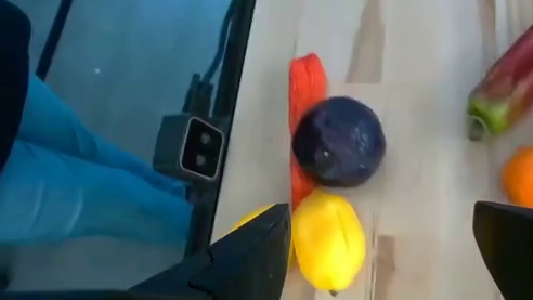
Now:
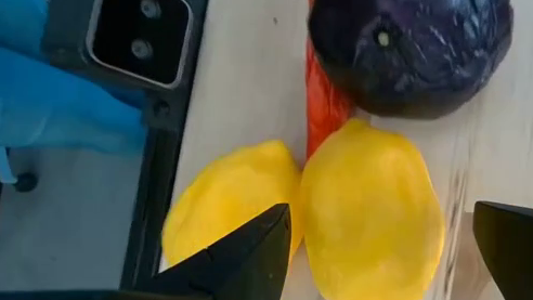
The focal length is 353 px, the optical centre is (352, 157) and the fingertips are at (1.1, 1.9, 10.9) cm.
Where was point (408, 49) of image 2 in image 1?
[337, 157]
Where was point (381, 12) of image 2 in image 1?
[324, 142]
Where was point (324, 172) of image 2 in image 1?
[302, 216]
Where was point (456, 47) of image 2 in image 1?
[357, 156]
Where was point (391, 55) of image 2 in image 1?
[330, 160]
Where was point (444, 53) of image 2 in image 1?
[353, 158]
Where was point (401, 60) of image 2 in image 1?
[335, 162]
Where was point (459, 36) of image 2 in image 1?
[358, 151]
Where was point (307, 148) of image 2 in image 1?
[292, 206]
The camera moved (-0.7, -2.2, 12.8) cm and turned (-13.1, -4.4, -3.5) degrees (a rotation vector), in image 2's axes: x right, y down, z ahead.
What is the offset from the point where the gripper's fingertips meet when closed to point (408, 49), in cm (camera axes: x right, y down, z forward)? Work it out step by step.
In image 1: (337, 157)
Lens distortion: small
With the camera's turn undone = (337, 157) rotated by (13.1, 4.4, 3.5) degrees = (367, 75)
Disparity in x = 367 − 408 = -41 px
Pixels from centre = 367 − 352 = 15 px
Depth = (focal length × move right − pixels from centre × move ahead) ÷ disparity = (353 × (-0.7) − 15 × 12.8) ÷ (-41) = (-247.1 − 192) ÷ (-41) = -439.1 ÷ (-41) = 10.7 cm
Right of the camera = (x − centre x) × depth ÷ focal length = (408 − 352) × 10.7 ÷ 353 = 1.7 cm
Down from the camera = (y − centre y) × depth ÷ focal length = (49 − 157) × 10.7 ÷ 353 = -3.3 cm
Offset = (right, down, depth) − fingertips = (1.7, -3.3, 10.7) − (1.1, 1.9, 10.9) = (0.6, -5.2, -0.2) cm
Between the fingers? no
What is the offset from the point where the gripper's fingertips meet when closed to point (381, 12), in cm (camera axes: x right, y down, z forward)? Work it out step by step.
In image 1: (324, 142)
Lens distortion: small
With the camera's turn undone = (324, 142) rotated by (13.1, 4.4, 3.5) degrees = (354, 58)
Disparity in y = 58 − 12 = 46 px
Pixels from centre = 58 − 157 = -99 px
Depth = (focal length × move down − pixels from centre × move ahead) ÷ disparity = (353 × (-2.2) − (-99) × 12.8) ÷ 46 = (-776.6 − (-1267.2)) ÷ 46 = 490.6 ÷ 46 = 10.7 cm
Right of the camera = (x − centre x) × depth ÷ focal length = (381 − 352) × 10.7 ÷ 353 = 0.9 cm
Down from the camera = (y − centre y) × depth ÷ focal length = (12 − 157) × 10.7 ÷ 353 = -4.4 cm
Offset = (right, down, depth) − fingertips = (0.9, -4.4, 10.7) − (1.1, 1.9, 10.9) = (-0.2, -6.3, -0.2) cm
Between the fingers? no
